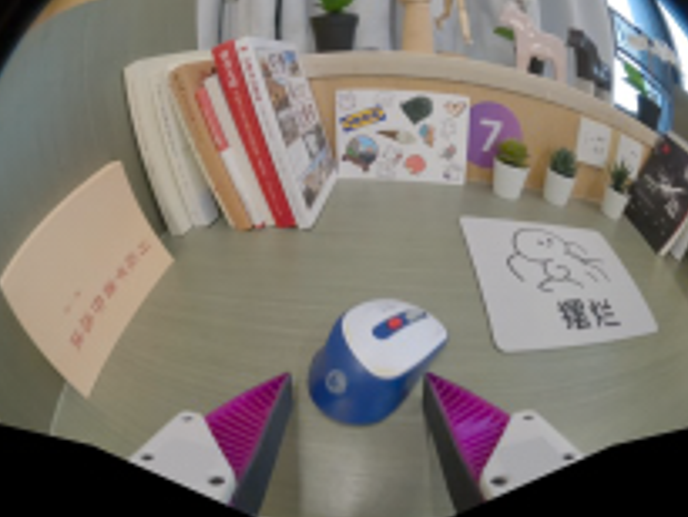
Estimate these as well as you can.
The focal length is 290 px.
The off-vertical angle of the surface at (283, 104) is 13°.
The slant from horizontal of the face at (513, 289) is 0°.
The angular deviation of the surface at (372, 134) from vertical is 10°.
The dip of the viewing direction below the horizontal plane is 39°.
